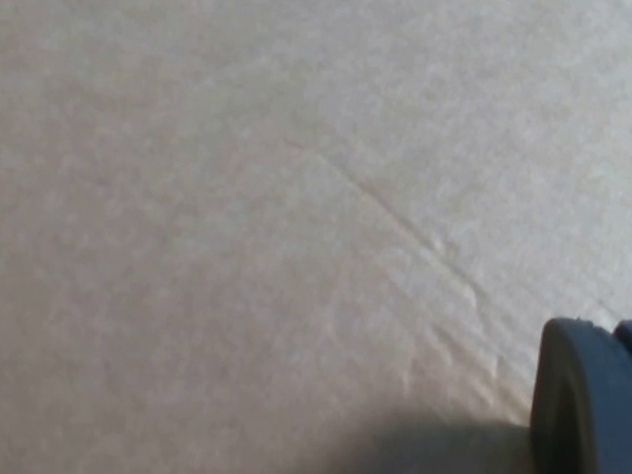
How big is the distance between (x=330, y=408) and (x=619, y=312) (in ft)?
0.193

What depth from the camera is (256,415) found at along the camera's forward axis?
122 millimetres

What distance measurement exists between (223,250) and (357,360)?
0.030 m

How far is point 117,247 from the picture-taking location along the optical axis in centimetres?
13.2

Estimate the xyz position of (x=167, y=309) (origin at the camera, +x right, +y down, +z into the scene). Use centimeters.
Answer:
(-2.4, 1.2, 12.8)

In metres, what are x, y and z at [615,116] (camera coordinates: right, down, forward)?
(0.065, -0.026, 0.172)

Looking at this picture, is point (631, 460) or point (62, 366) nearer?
point (631, 460)

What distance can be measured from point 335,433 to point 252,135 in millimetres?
59

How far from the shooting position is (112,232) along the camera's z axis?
134 millimetres

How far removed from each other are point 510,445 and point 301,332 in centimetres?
3.8

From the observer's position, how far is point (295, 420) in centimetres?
12.2

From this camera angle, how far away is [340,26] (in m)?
0.170

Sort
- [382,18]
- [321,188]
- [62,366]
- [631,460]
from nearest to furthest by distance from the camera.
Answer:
1. [631,460]
2. [62,366]
3. [321,188]
4. [382,18]

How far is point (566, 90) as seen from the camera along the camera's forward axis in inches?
6.83

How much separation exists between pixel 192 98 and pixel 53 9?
0.113 feet

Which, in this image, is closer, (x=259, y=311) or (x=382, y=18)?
(x=259, y=311)

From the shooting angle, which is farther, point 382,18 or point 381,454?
point 382,18

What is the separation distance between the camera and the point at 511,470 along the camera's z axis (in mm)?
124

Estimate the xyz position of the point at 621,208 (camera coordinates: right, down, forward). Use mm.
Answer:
(61, -6, 158)

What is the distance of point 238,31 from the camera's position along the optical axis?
6.42 inches

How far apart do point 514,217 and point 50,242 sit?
0.085 metres

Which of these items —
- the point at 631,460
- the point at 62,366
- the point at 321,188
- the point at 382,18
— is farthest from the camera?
the point at 382,18

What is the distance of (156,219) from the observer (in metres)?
0.136
